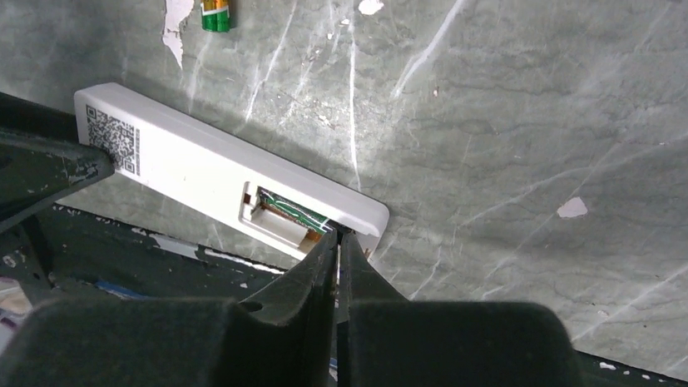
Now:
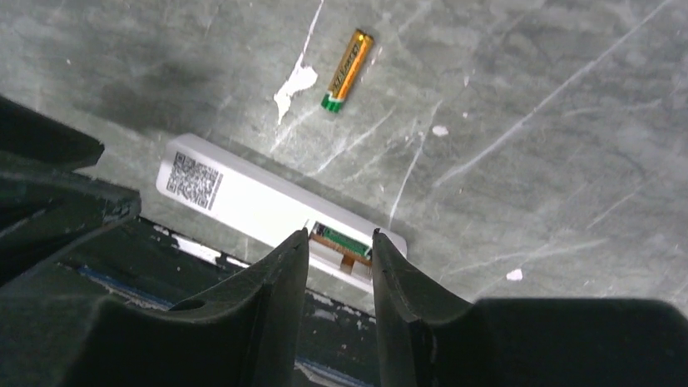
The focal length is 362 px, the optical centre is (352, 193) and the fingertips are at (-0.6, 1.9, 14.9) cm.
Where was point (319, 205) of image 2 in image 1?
[261, 166]
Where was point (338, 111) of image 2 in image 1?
[232, 30]
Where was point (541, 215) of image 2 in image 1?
[589, 94]
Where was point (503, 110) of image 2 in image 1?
out of view
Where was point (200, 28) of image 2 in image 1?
out of view
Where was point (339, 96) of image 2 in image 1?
[219, 5]
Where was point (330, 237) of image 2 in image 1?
[278, 205]
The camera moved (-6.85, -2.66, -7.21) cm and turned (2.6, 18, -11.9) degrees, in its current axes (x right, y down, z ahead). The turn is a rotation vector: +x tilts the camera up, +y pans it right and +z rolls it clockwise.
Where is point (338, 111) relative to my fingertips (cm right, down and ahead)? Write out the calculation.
Same point in image 1: (232, 30)
Lens distortion: small
Corrected for the turn = (232, 30) rotated by (-2.6, -18, 11.9) degrees = (134, -11)
Disparity in x = 134 - 338 = -204 px
Pixels from centre = 134 - 352 = -218 px
Depth = (focal length × move right - pixels from centre × move ahead) / disparity = (362 × (-6.85) - (-218) × (-7.21)) / (-204) = (-2479.7 - 1571.78) / (-204) = -4051.48 / (-204) = 19.9 cm
Right of the camera = (x - centre x) × depth / focal length = (338 - 352) × 19.9 / 362 = -0.8 cm
Down from the camera = (y - centre y) × depth / focal length = (111 - 193) × 19.9 / 362 = -4.5 cm
From the fingertips = (right, down, depth) - fingertips = (-0.8, -4.5, 19.9) - (-0.6, 1.9, 14.9) = (-0.2, -6.4, 5.0) cm
Between the fingers? no
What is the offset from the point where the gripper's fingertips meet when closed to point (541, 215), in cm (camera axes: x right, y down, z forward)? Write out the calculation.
Same point in image 1: (589, 94)
Lens distortion: small
Corrected for the turn = (589, 94) rotated by (-2.6, -18, 11.9) degrees = (461, 156)
Disparity in x = 461 - 541 = -80 px
Pixels from centre = 461 - 352 = 109 px
Depth = (focal length × move right - pixels from centre × move ahead) / disparity = (362 × (-6.85) - 109 × (-7.21)) / (-80) = (-2479.7 - (-785.89)) / (-80) = -1693.81 / (-80) = 21.2 cm
Right of the camera = (x - centre x) × depth / focal length = (541 - 352) × 21.2 / 362 = 11.1 cm
Down from the camera = (y - centre y) × depth / focal length = (215 - 193) × 21.2 / 362 = 1.3 cm
From the fingertips = (right, down, depth) - fingertips = (11.1, 1.3, 21.2) - (-0.6, 1.9, 14.9) = (11.7, -0.6, 6.3) cm
Between the fingers? no
